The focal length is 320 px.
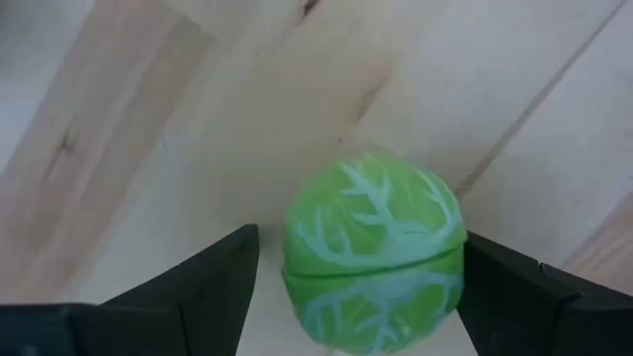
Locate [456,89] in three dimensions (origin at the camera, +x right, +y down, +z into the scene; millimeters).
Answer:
(43, -29, 101)

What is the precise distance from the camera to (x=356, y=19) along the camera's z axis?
9.8cm

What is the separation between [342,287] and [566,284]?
0.04m

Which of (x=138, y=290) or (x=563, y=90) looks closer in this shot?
(x=138, y=290)

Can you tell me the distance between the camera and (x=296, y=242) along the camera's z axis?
3.18 inches

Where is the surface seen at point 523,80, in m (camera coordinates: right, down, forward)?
(0.064, -0.031, 0.100)

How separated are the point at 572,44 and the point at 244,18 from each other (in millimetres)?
101

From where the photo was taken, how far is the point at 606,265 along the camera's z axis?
10.8cm

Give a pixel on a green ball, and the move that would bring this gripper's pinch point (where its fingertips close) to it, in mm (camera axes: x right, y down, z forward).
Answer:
[374,246], offset (2, -3, -36)

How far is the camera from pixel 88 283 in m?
0.11

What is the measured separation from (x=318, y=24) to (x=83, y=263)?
0.376 ft

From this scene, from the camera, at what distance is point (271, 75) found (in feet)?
0.33

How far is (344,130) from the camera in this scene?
0.10m

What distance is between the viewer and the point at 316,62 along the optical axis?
0.10 meters

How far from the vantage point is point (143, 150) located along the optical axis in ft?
0.35

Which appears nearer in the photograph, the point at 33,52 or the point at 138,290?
the point at 138,290

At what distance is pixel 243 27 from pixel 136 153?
2.12 inches
